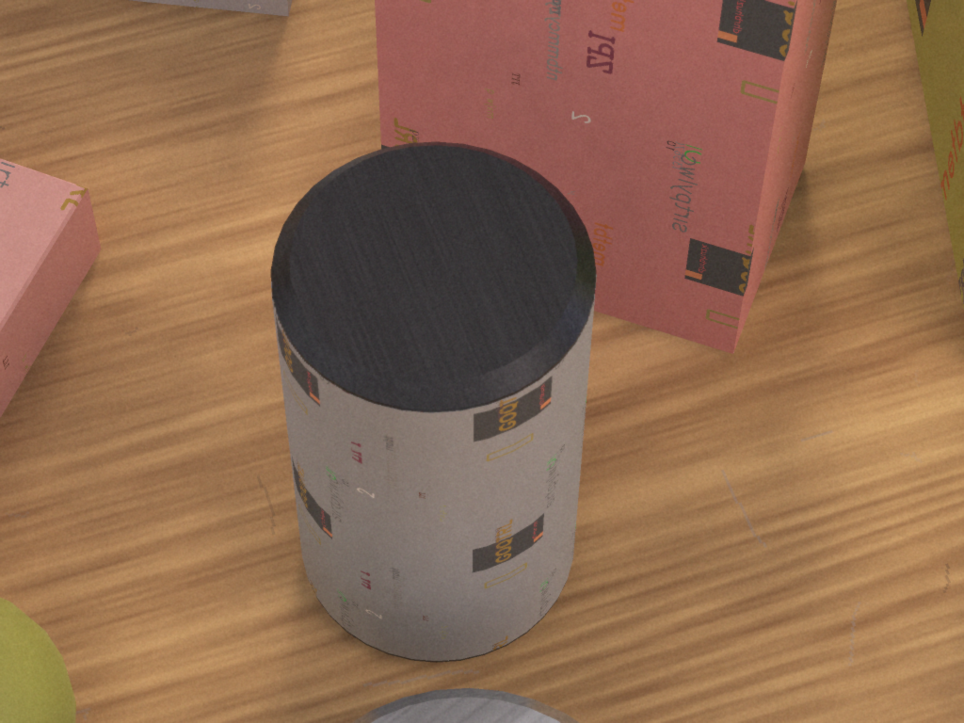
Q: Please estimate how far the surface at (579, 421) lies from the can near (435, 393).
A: Around 55 mm
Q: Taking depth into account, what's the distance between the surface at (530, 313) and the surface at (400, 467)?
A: Around 43 mm
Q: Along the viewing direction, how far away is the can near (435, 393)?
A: Around 475 mm
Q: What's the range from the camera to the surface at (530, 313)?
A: Around 483 mm
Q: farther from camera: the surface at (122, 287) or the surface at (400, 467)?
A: The surface at (122, 287)
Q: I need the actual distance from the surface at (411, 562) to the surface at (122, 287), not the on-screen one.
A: Around 144 mm
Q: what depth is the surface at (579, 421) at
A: Around 520 mm
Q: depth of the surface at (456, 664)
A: Around 576 mm
